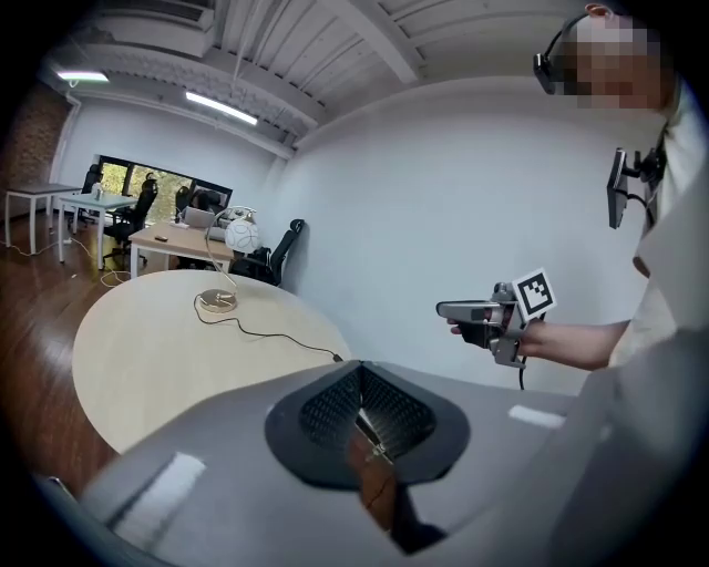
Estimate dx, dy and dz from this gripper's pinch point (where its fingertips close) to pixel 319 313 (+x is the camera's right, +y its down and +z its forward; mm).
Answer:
(-207, 114, 768)

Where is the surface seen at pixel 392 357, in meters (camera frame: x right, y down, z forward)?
(0.210, 0.436, 0.920)

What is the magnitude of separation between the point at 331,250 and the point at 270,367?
111.9 centimetres

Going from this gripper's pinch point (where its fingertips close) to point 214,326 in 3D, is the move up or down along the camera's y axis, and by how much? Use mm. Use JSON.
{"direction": "down", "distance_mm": 93}

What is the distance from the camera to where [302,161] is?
88.63 inches

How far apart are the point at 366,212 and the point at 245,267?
4.629 ft

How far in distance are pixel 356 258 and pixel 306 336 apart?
0.719 metres

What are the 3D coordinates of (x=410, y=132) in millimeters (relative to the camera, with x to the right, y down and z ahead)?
(414, -1164, 1002)

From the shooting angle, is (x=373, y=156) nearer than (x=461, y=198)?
No

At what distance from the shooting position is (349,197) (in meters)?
1.358

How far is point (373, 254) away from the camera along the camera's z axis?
1.113 metres

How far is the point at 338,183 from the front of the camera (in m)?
1.505

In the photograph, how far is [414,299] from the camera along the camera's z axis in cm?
88.5

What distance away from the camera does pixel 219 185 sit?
2.567 metres

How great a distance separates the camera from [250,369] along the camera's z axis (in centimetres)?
39.0

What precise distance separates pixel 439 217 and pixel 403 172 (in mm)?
464

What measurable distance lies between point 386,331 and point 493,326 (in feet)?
2.576

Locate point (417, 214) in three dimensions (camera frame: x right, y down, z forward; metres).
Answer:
(0.361, -0.411, 0.930)

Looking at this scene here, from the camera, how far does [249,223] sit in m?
0.515

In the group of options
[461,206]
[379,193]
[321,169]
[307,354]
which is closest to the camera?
[307,354]

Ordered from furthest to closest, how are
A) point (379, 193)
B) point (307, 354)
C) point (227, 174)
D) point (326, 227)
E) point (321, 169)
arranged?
1. point (227, 174)
2. point (321, 169)
3. point (326, 227)
4. point (379, 193)
5. point (307, 354)

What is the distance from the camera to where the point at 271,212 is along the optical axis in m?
2.737

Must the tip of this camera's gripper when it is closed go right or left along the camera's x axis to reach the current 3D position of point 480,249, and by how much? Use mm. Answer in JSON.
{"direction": "right", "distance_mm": 580}

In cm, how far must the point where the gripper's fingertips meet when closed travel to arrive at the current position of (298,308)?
79.3

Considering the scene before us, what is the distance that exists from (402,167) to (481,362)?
1271 mm

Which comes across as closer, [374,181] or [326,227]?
[374,181]
